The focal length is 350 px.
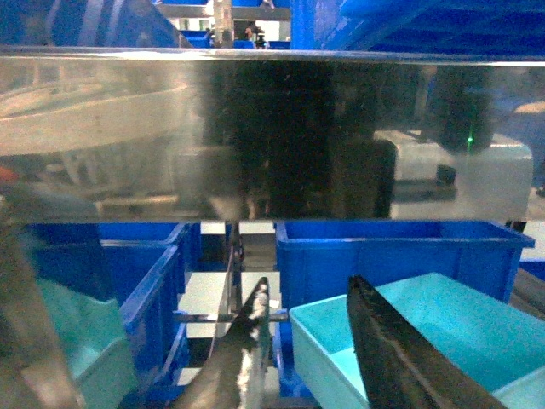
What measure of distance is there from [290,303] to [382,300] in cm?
57.6

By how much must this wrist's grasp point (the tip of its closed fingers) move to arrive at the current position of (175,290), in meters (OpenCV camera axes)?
(-0.202, 0.128, 0.557)

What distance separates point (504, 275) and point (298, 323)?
0.446 metres

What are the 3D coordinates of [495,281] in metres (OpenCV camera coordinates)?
(0.419, 0.137, 0.663)

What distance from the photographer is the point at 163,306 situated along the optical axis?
0.536 meters

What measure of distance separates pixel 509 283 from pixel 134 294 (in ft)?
2.181

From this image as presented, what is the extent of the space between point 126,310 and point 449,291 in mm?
527

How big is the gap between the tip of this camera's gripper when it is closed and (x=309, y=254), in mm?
523

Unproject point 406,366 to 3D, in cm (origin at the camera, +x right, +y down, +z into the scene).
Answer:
(2.5, 3.0, 6.6)

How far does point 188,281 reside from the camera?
794 mm

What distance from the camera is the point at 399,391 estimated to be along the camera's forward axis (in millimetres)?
68

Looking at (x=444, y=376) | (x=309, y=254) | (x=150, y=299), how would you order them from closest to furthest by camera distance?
(x=444, y=376), (x=150, y=299), (x=309, y=254)

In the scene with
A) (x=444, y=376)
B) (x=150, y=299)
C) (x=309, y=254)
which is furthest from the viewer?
(x=309, y=254)

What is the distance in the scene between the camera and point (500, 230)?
0.706 meters

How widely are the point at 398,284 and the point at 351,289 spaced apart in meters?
0.540

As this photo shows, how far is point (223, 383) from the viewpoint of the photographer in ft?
0.208

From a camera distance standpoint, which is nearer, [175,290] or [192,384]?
[192,384]

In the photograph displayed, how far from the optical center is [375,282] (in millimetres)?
643

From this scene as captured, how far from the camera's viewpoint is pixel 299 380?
1.822 feet

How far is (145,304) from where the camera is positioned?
1.309ft

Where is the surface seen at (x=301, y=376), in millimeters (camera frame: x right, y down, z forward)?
(35, 250, 522)

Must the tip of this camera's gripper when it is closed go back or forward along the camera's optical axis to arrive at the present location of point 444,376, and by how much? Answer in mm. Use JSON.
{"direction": "back", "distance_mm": 37}

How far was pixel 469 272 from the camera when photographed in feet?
2.145

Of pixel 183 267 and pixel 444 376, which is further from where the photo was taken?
pixel 183 267

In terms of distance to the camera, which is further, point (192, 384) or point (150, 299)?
point (150, 299)
